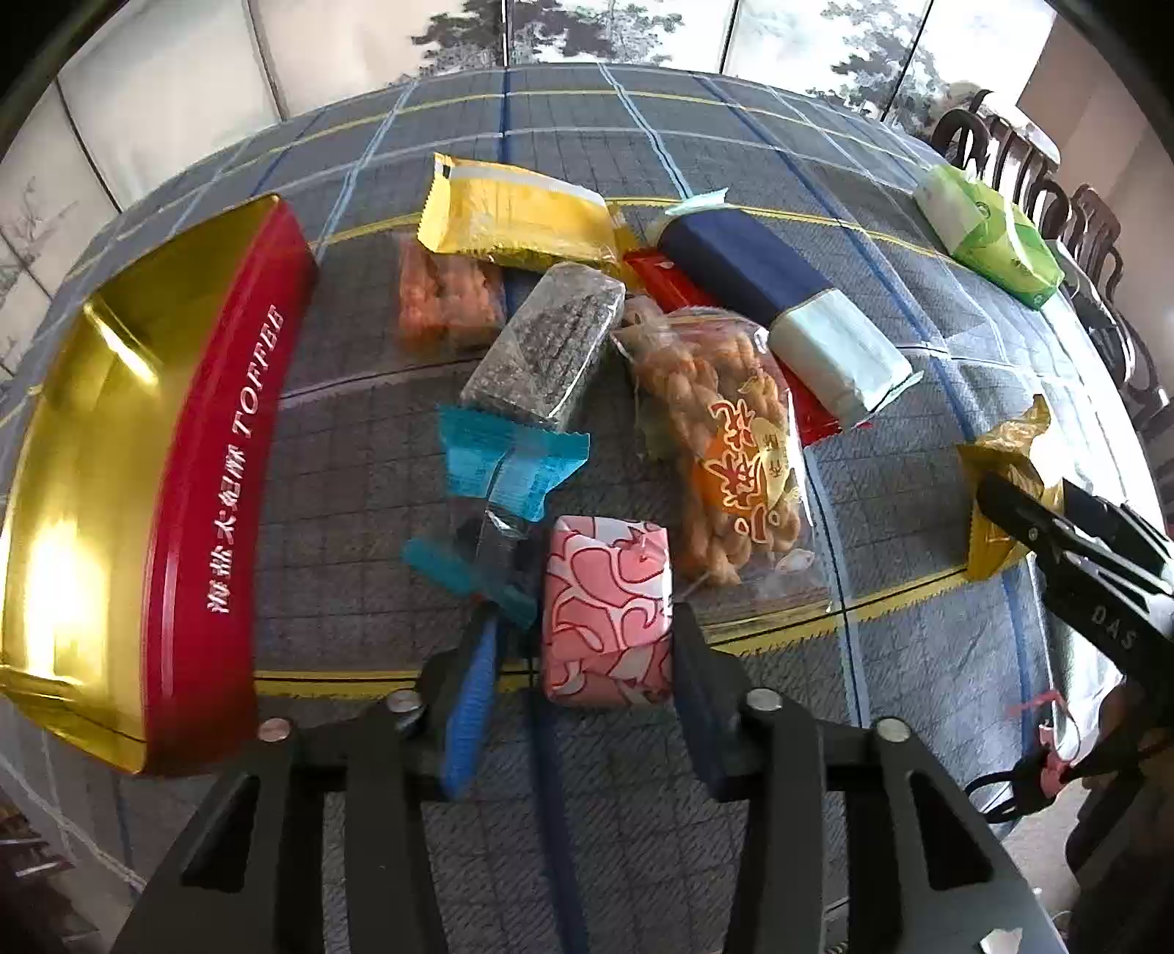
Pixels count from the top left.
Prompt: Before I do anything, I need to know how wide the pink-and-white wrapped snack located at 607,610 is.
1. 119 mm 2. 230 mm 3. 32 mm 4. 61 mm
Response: 3

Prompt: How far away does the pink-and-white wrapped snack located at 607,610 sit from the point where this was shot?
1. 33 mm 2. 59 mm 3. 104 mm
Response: 3

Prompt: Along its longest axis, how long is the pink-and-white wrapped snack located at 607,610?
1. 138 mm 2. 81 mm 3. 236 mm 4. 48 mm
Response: 4

